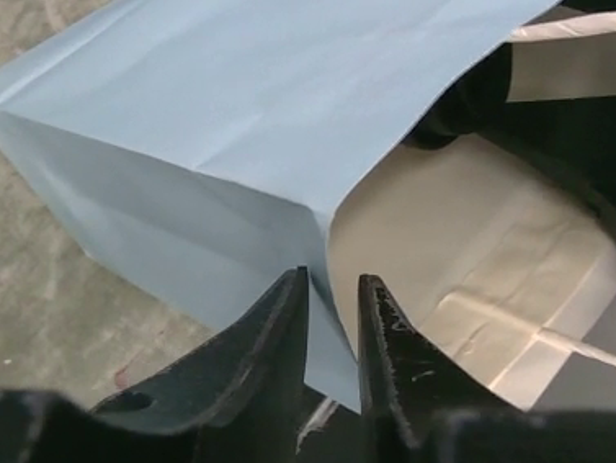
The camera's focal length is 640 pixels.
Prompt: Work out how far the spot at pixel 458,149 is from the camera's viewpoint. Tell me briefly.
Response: From the lens, the spot at pixel 458,149 is about 30.7 centimeters away.

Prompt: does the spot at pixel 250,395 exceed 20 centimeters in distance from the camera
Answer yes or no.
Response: no

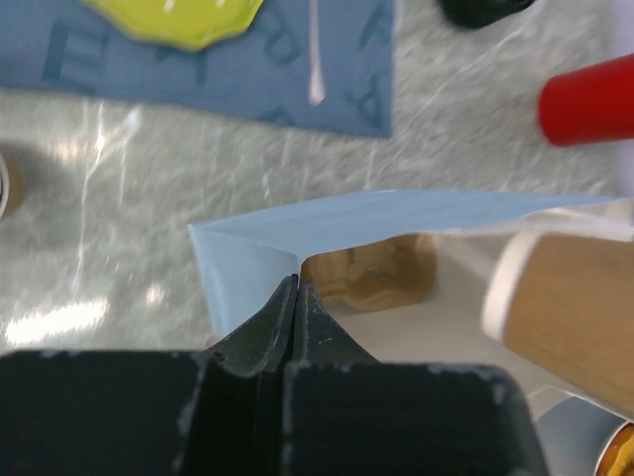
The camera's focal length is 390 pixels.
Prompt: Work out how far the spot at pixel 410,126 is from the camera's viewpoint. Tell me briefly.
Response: From the lens, the spot at pixel 410,126 is about 47.5 centimeters away.

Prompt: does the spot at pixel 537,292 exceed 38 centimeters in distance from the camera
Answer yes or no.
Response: no

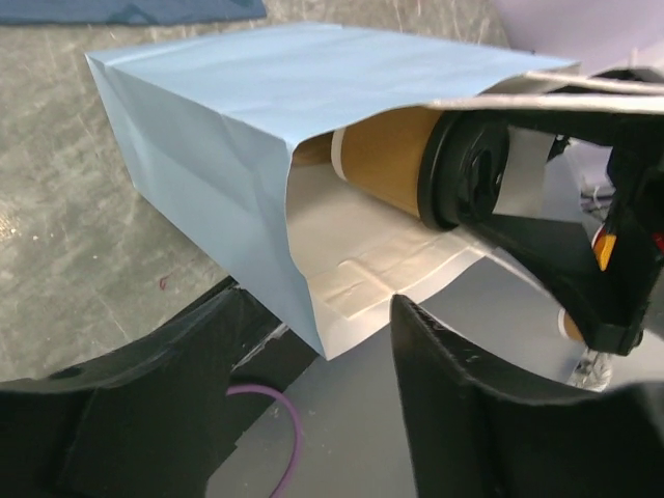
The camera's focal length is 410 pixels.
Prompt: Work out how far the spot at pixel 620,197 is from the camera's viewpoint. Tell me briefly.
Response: From the lens, the spot at pixel 620,197 is about 21.5 centimeters away.

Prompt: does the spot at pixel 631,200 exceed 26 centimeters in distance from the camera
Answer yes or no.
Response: no

